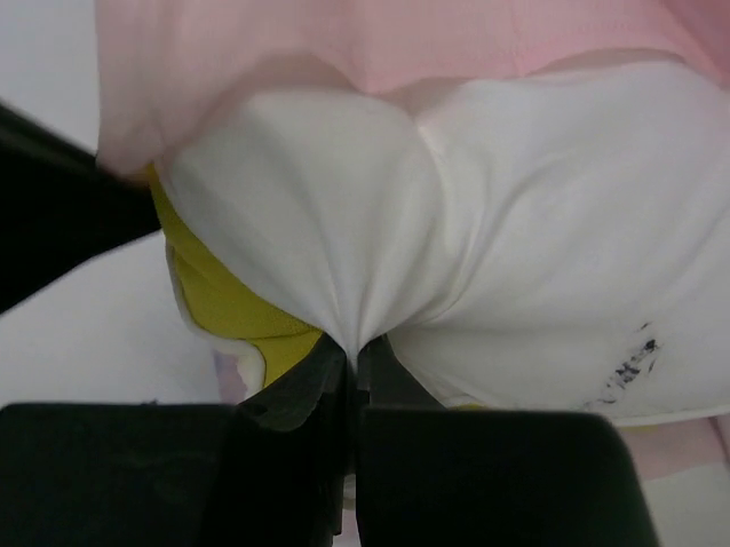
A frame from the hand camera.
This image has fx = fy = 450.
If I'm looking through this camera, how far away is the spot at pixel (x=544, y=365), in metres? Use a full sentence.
The spot at pixel (x=544, y=365) has a depth from the camera of 0.159 m.
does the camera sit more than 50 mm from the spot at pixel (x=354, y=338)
yes
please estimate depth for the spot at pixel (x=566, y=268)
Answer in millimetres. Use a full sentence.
The spot at pixel (x=566, y=268) has a depth from the camera of 158 mm.
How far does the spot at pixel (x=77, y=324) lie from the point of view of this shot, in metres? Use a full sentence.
In camera coordinates, the spot at pixel (x=77, y=324) has a depth of 0.267 m.
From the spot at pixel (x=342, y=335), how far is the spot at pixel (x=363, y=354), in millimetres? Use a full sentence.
Measured in 3D, the distance from the spot at pixel (x=342, y=335) to the spot at pixel (x=363, y=354) is 12 mm.
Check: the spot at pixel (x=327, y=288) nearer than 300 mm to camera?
yes
